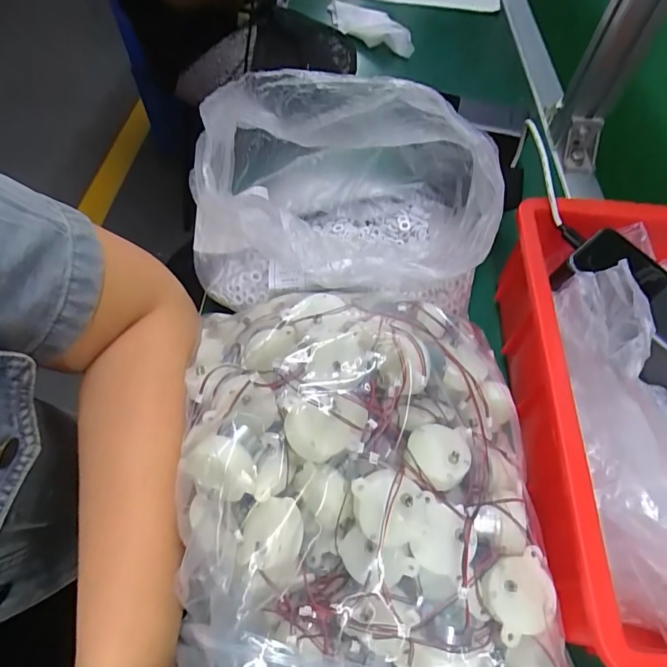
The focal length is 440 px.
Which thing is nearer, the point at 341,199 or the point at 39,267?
the point at 39,267

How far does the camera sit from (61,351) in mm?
252

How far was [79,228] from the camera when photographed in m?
0.251

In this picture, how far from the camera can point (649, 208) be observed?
0.314 m

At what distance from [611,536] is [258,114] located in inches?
11.98

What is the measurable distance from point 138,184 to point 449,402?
1838 mm

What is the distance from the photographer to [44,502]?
0.277m

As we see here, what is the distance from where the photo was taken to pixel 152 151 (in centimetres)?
158.5

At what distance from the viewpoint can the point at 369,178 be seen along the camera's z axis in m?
0.363

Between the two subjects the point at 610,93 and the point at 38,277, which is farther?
the point at 610,93

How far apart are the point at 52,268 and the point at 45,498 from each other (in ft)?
0.496

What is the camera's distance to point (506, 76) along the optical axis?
73.5 cm

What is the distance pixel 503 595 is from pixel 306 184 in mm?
301

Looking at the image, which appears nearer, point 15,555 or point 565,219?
point 15,555

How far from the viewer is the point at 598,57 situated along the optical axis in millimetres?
446

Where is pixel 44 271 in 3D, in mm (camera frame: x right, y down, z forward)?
(-150, -32, 226)

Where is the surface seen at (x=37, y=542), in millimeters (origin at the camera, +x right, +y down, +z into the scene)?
(-187, 132, 275)

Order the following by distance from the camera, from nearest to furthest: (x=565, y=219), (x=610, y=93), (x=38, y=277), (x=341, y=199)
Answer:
(x=38, y=277) → (x=565, y=219) → (x=341, y=199) → (x=610, y=93)

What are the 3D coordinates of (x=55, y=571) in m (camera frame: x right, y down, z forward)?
(-0.193, 0.164, 0.301)

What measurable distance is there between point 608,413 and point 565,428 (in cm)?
2.5

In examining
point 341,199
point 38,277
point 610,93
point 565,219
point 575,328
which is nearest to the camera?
point 38,277

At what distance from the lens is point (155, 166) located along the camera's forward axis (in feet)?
5.290

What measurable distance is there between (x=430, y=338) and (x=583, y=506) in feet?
0.389
